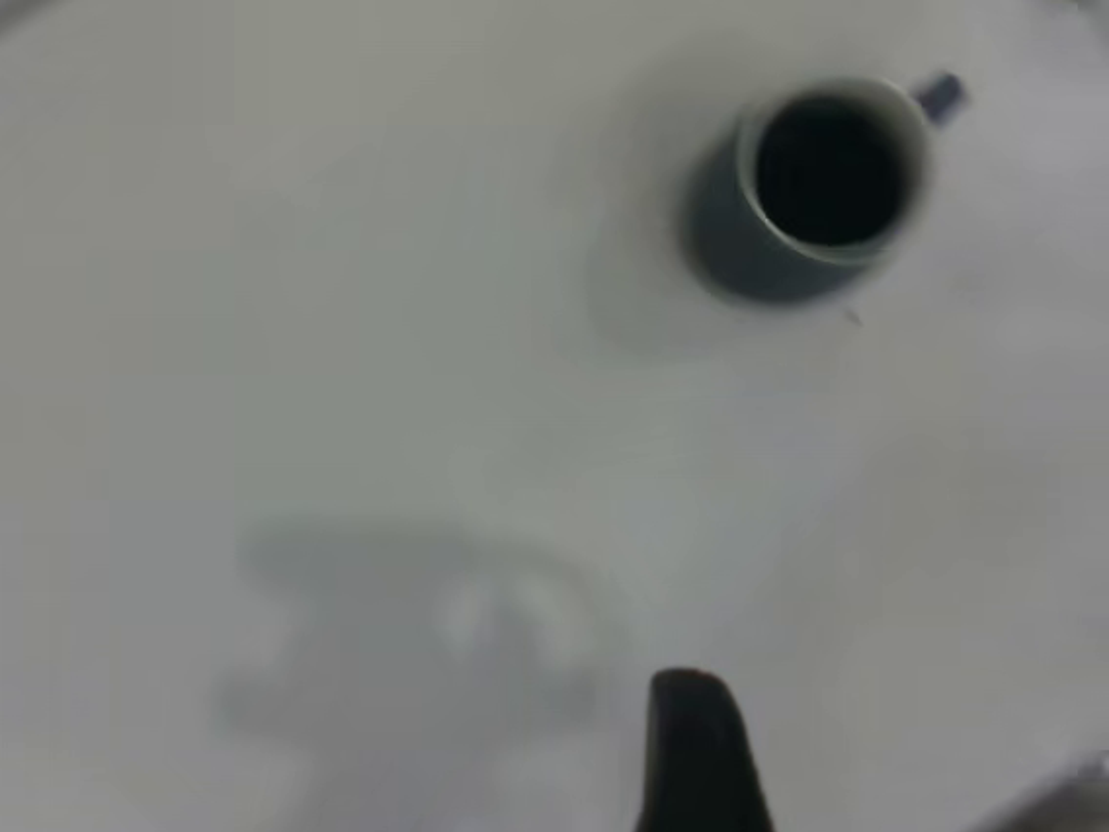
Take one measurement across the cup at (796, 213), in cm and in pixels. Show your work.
Real size ≈ 11.5 cm
Edges: (750, 297), (873, 78)
Size in the image = √((873 - 750)² + (297 - 78)²) = 251 px
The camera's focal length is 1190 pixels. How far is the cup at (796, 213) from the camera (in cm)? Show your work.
Distance = focal length × real size / size in the image = 1190 × 11.5 / 251 = 54.5 cm
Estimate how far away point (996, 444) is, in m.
0.580
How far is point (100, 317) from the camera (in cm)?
57.1
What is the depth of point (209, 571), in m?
0.564
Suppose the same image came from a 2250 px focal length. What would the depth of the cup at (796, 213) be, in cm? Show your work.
Distance = focal length × real size / size in the image = 2250 × 11.5 / 251 = 103.1 cm
